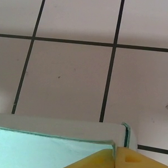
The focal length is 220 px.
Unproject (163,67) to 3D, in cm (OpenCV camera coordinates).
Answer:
(8.1, -1.7, 21.6)

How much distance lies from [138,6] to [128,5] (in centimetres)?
1.2

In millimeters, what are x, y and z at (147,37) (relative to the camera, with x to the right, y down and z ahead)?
(68, -49, 228)

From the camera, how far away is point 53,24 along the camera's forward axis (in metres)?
0.266

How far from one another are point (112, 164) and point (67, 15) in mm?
220

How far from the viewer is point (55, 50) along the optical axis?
0.257 metres

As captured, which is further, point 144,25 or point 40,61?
point 40,61

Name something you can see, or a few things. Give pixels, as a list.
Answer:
- paper box (3, 159)

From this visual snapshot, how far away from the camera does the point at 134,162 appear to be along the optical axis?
0.077 m

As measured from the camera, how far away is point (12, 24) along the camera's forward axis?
0.283 metres

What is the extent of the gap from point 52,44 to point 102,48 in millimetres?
60

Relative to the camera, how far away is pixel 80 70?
24.2cm

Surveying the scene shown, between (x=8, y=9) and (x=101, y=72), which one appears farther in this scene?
(x=8, y=9)

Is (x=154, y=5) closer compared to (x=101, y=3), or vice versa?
(x=154, y=5)

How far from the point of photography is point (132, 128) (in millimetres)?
211

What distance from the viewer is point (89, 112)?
22.7 cm

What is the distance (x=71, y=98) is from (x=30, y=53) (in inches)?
3.04

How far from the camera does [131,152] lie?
0.281ft
